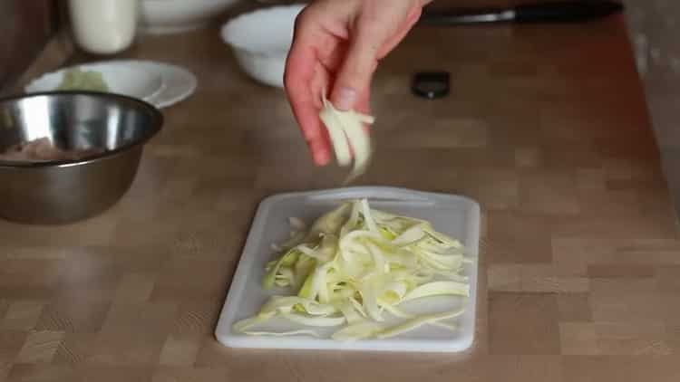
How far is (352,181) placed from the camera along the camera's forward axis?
136cm

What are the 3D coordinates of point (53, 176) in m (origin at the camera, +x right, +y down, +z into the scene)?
(-0.33, -0.02, 1.21)

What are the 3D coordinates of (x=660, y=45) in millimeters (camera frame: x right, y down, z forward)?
(681, -309, 2221)

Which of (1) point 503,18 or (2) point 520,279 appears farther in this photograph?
(1) point 503,18

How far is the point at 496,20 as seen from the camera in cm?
188

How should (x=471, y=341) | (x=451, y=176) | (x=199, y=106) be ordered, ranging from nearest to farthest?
(x=471, y=341) < (x=451, y=176) < (x=199, y=106)

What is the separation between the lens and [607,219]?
124 cm

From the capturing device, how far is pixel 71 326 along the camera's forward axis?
108cm

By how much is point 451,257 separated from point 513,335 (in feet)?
0.44

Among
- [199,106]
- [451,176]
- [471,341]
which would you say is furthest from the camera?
[199,106]

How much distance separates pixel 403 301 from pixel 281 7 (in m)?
0.92

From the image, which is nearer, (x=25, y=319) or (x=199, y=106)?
(x=25, y=319)

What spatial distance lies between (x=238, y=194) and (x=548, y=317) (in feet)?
1.54

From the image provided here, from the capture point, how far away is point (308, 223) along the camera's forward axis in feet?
4.10

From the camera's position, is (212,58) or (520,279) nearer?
(520,279)

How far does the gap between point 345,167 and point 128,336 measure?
0.44 m

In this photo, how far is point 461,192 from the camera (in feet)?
4.36

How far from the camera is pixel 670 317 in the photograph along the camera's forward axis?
1.05m

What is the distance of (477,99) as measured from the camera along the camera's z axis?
1.60 meters

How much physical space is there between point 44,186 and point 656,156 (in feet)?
2.57

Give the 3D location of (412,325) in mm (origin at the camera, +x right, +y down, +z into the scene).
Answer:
(72, 133, 1029)

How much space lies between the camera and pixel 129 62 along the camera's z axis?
5.77 ft

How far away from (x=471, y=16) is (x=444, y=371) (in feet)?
3.36
